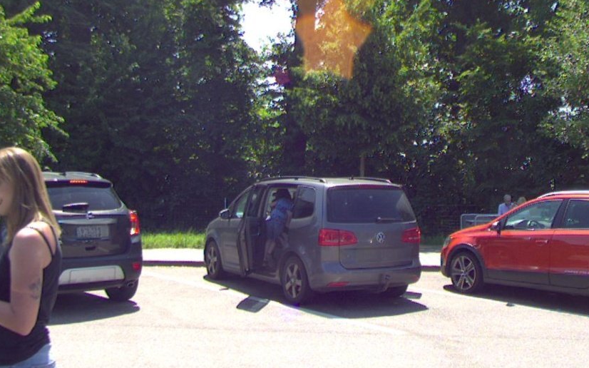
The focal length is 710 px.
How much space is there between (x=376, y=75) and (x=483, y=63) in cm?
862

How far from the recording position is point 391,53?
1779 cm

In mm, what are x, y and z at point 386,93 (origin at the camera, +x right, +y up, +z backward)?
(2273, 2176, -17677)

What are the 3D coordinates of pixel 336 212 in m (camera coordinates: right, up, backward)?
(0.54, -0.35, -9.04)

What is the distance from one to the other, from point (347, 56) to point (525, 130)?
28.9ft

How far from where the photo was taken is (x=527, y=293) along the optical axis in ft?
33.1

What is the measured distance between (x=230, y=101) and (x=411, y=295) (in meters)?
18.3

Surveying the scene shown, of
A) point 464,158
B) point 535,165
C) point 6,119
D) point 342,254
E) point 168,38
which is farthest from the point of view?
point 168,38

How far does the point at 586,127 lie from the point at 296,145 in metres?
11.9

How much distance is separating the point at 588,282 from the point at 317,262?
11.0 ft

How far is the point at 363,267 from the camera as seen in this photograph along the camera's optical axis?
29.0 feet

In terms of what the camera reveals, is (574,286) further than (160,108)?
No

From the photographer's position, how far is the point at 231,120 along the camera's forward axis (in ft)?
106

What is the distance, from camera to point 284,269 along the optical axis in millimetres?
9527

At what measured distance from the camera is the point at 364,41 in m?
18.3

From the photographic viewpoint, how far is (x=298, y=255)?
30.0ft

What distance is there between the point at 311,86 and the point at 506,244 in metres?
9.91

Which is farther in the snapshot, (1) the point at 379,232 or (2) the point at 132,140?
(2) the point at 132,140

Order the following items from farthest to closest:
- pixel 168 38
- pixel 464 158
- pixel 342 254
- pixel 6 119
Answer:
1. pixel 168 38
2. pixel 464 158
3. pixel 6 119
4. pixel 342 254

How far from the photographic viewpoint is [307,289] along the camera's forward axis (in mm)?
9010

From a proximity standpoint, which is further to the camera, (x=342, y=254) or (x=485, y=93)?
(x=485, y=93)

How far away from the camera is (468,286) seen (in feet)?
33.8

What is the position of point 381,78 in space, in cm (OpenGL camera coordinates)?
(219, 256, -1781)
